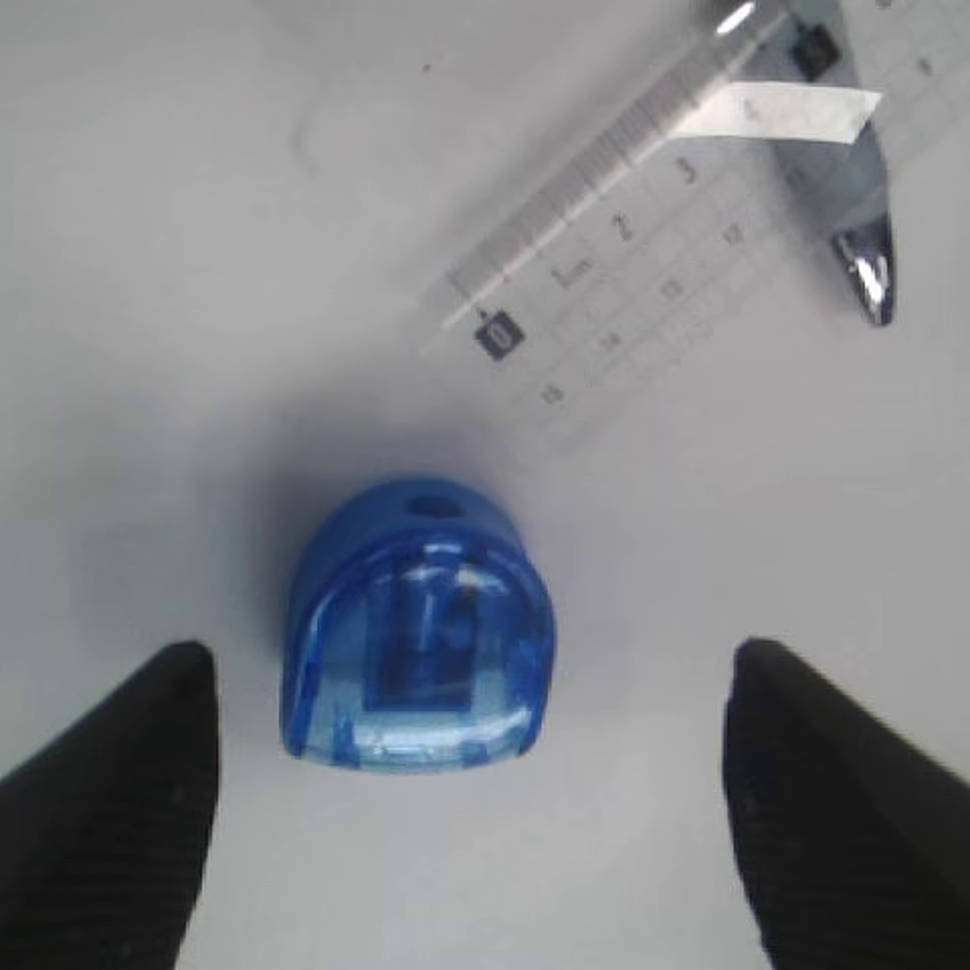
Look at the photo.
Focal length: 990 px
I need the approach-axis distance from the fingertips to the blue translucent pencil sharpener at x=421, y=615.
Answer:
11 mm
